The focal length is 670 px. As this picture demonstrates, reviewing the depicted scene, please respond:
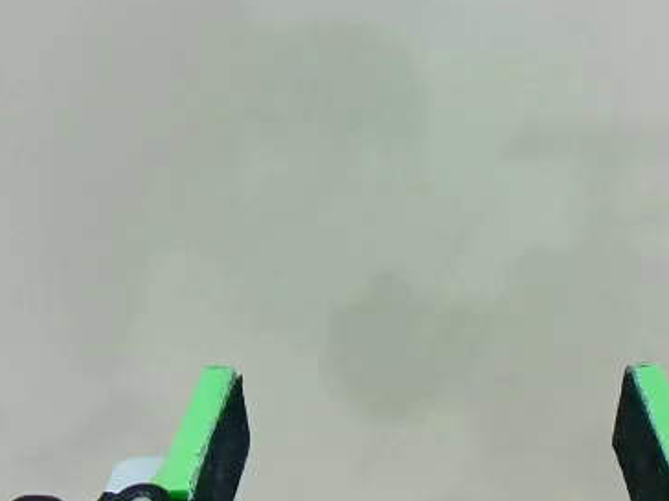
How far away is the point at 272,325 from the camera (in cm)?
25.7

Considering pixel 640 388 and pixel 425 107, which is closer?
pixel 640 388

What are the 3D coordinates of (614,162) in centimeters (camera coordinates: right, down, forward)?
(12.1, -3.8, 26.9)

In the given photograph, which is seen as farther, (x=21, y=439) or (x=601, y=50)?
(x=601, y=50)

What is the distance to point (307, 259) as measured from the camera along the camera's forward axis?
0.849ft

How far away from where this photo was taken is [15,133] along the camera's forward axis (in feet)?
0.835

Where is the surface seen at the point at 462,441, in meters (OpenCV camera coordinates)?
(0.050, 0.078, 0.258)

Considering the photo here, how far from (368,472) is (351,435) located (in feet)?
0.055

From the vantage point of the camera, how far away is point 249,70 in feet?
0.858

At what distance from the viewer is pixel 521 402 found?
0.260 metres

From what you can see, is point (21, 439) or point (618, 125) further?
point (618, 125)

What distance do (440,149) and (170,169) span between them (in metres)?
0.109

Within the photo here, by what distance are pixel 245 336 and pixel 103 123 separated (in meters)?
0.103

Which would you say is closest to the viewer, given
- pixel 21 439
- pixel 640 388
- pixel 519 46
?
pixel 640 388

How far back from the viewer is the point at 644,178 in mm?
269

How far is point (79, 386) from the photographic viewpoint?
0.822 ft

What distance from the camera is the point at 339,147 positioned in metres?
0.262

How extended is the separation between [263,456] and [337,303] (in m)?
0.067

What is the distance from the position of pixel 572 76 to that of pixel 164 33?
0.578 feet

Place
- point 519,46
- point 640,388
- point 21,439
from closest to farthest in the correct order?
point 640,388, point 21,439, point 519,46

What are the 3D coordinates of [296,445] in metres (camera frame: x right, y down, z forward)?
(-0.016, 0.076, 0.254)

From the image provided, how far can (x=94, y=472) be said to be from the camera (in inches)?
9.79

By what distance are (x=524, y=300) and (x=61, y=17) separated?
23.0cm
